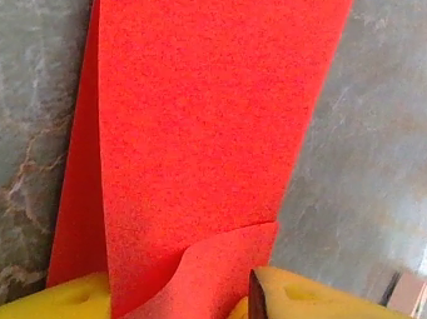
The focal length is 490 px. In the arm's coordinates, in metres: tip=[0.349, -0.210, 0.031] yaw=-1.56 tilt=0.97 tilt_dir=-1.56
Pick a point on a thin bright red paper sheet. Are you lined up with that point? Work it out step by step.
Thin bright red paper sheet: pixel (217, 62)
Where the gripper would land, going straight down: (136, 266)
Error right in the picture ≈ 0.029 m
Error up in the picture ≈ 0.035 m
Picture right, in the arm's axes = (cos(yaw), sin(yaw)) = (cos(-1.56), sin(-1.56)) = (0.011, -1.000)
Picture up, in the arm's axes = (-sin(yaw), cos(yaw)) = (1.000, 0.011)
Move = error right × picture right + error up × picture up = 0.029 × (0.011, -1.000) + 0.035 × (1.000, 0.011) = (0.035, -0.029) m
Target = tip + move = (0.349, -0.210) + (0.035, -0.029) = (0.384, -0.239) m
Length of the move = √(0.035² + (-0.029)²) = 0.045 m
Lined up (within 0.02 m)? 0.045 ≥ 0.02, so no
